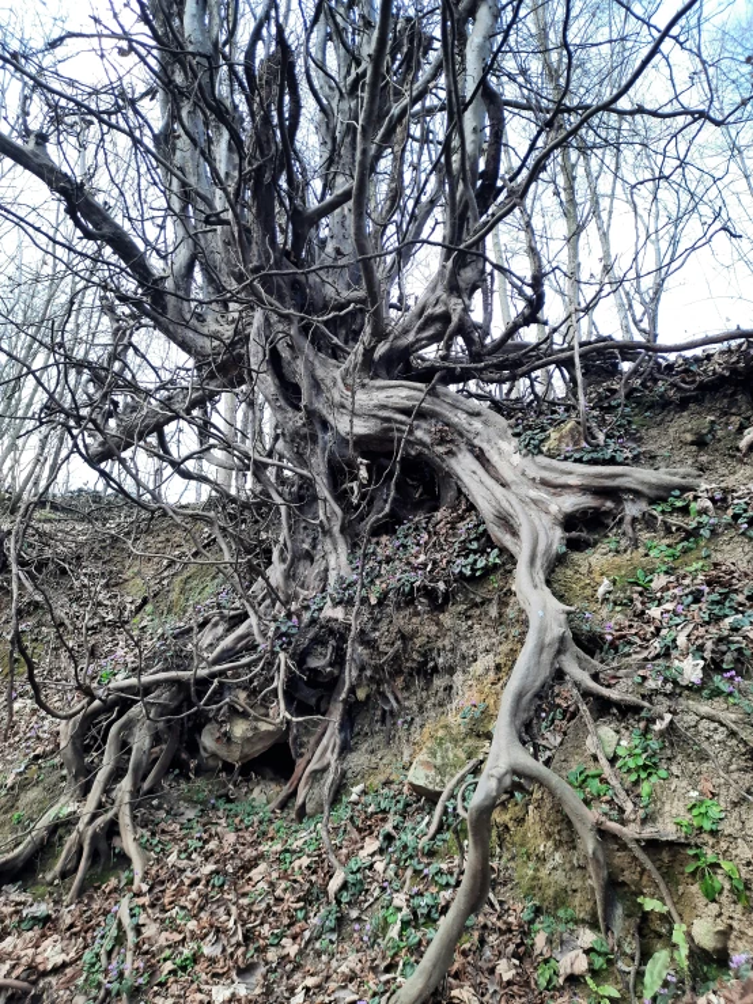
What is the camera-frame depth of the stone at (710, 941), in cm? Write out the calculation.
Edge pixels: (715, 919), (715, 958)
True span across the view ≈ 13.7 cm
Span in the image = 958 - 919 = 39 px
Focal length ≈ 520 px
Depth = focal length * true span / span in the image = 520 * 13.7 / 39 = 182.7 cm
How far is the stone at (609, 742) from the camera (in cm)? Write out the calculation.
Edge pixels: (598, 724), (611, 759)
True span across the view ≈ 18.0 cm
Span in the image = sqrt((611 - 598)^2 + (759 - 724)^2) = 37 px
Depth = focal length * true span / span in the image = 520 * 18.0 / 37 = 253.0 cm
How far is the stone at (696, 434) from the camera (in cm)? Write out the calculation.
Edge pixels: (682, 433), (714, 433)
True span across the view ≈ 25.3 cm
Span in the image = 714 - 682 = 32 px
Depth = focal length * true span / span in the image = 520 * 25.3 / 32 = 411.1 cm
